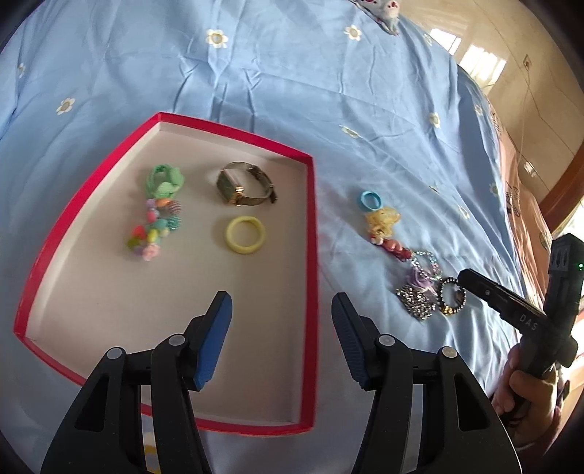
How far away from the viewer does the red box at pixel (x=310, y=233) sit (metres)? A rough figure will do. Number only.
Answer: 0.20
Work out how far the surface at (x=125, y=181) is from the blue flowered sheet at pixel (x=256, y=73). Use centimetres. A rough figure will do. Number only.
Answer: 33
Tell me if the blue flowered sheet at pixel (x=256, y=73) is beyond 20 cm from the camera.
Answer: Yes
